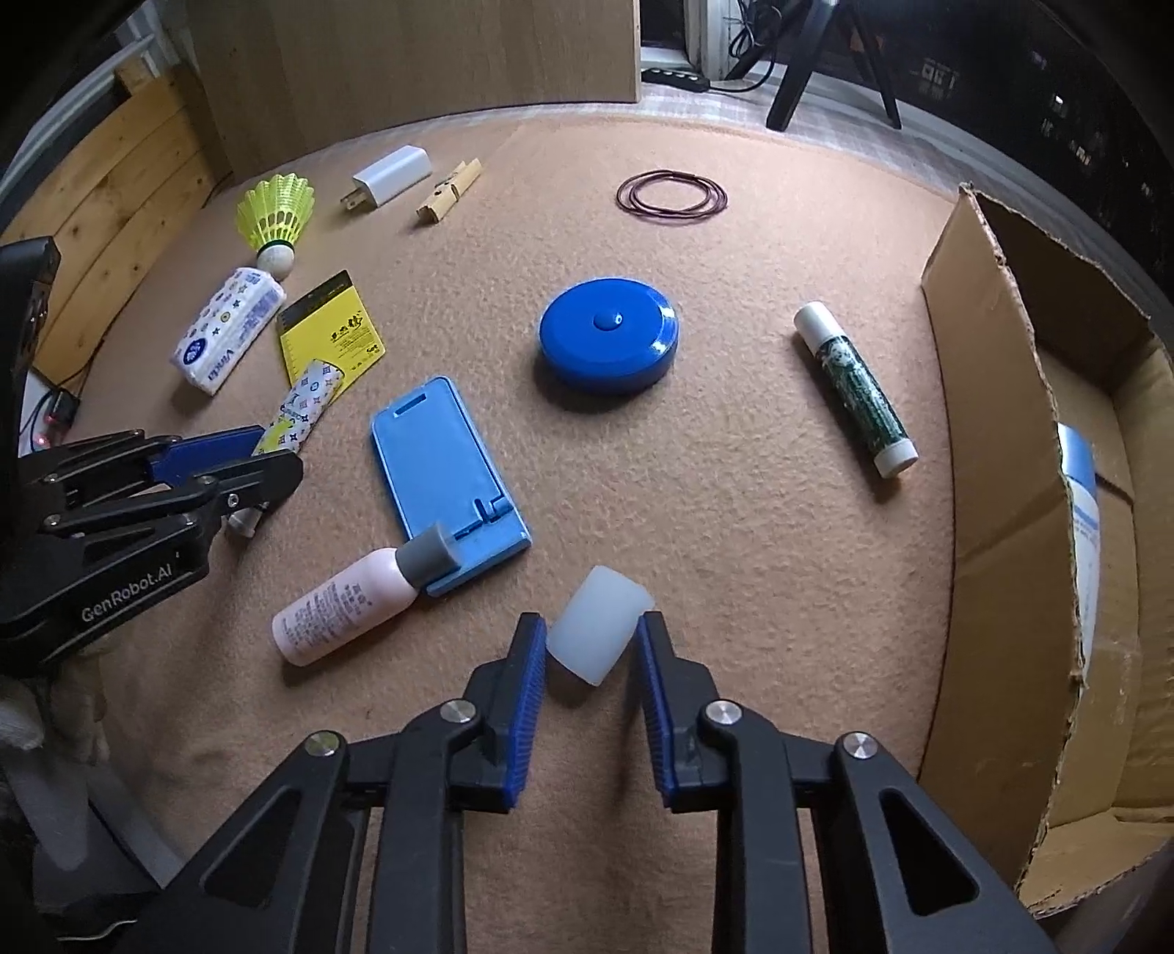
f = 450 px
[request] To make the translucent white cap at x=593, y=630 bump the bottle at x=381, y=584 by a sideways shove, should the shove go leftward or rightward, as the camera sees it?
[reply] leftward
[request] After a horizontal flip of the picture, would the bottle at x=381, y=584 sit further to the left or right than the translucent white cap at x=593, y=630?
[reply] right
